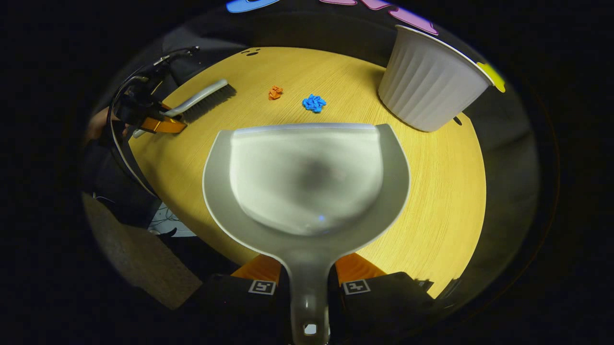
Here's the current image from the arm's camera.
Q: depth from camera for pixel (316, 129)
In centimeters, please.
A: 17.0 cm
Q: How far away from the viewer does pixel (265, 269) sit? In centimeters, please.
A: 9.0 cm
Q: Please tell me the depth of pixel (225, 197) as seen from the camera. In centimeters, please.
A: 14.9 cm
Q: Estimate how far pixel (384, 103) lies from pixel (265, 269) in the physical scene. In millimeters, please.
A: 388 mm
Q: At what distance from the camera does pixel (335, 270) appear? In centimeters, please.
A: 8.8 cm
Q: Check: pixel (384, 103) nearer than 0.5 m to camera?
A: yes
